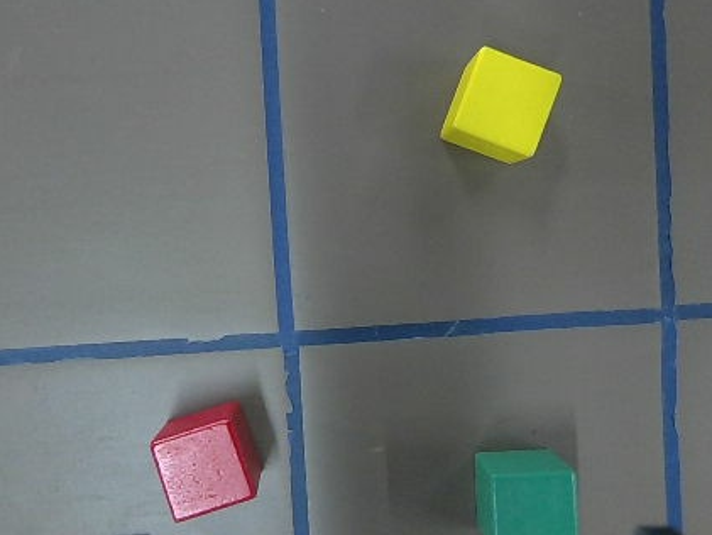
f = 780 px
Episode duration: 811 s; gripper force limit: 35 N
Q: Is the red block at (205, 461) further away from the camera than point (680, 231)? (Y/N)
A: N.
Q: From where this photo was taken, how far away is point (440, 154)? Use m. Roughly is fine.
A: The camera is separated from point (440, 154) by 0.49 meters.
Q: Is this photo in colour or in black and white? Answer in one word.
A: Colour
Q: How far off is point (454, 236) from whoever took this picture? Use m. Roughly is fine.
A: From the lens, point (454, 236) is about 0.50 meters away.
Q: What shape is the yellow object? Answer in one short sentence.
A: It is shaped like a cube.
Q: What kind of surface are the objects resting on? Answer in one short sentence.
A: They are on a grey surface marked with lines of blue tape.
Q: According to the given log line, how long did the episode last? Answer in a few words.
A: 811 seconds
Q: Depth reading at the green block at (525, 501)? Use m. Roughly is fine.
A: The distance from the camera to the green block at (525, 501) is 0.45 meters.
